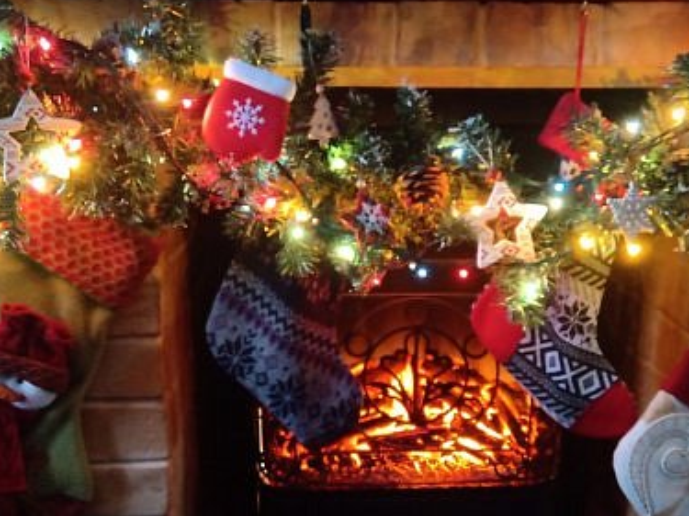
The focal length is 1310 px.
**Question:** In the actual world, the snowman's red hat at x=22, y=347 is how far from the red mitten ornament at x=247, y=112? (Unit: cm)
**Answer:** about 34.4 centimeters

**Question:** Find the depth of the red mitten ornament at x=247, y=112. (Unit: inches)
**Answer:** about 50.7 inches

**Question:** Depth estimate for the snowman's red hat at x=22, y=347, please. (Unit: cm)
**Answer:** about 136.2 centimeters

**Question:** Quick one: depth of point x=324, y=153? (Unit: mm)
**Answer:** about 1397 millimeters

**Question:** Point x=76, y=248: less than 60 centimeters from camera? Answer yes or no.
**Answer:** no

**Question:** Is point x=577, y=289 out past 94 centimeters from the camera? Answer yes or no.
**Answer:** yes

